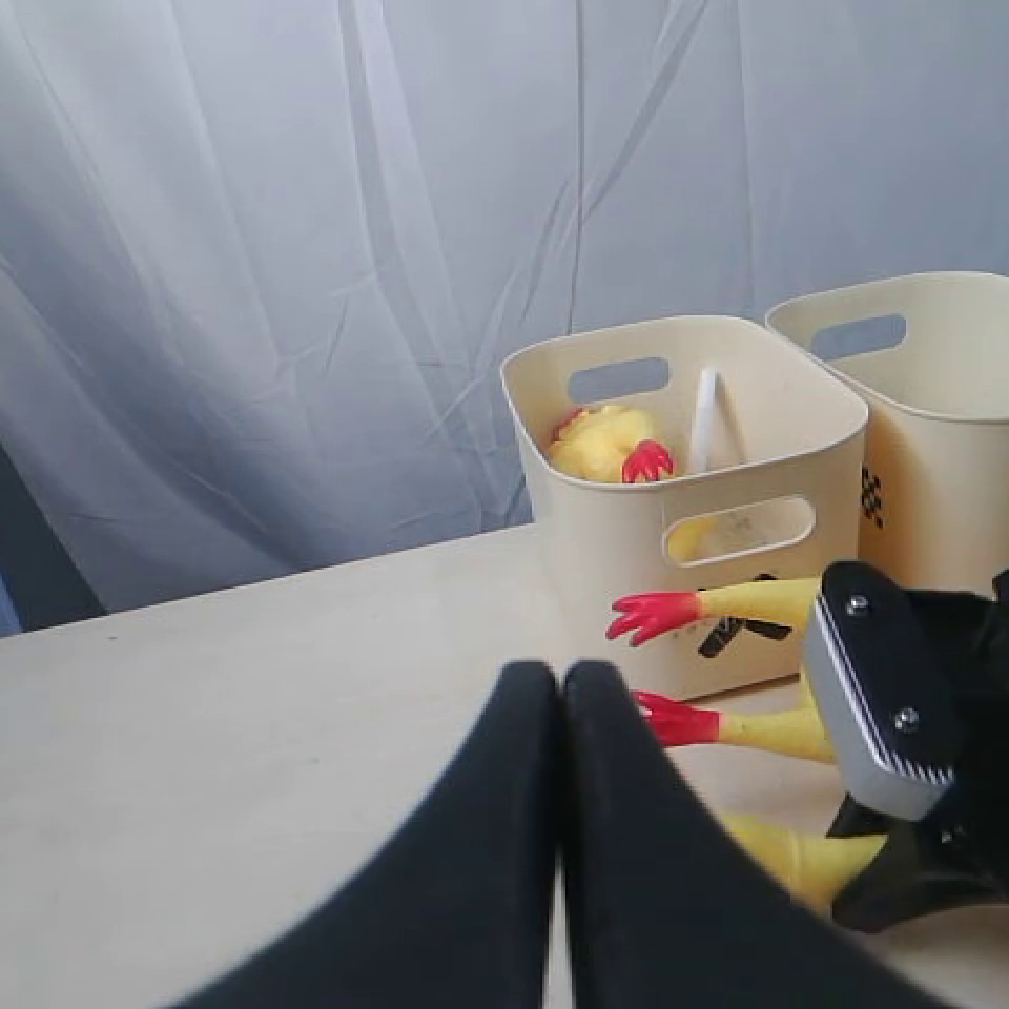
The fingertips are 28.8 cm off the table.
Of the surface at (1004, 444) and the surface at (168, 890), the surface at (168, 890) is lower.
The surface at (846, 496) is 11.2 cm above the table.
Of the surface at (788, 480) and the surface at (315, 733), the surface at (315, 733) is lower.
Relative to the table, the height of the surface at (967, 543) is 7.0 cm.
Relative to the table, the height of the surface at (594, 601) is 6.7 cm.
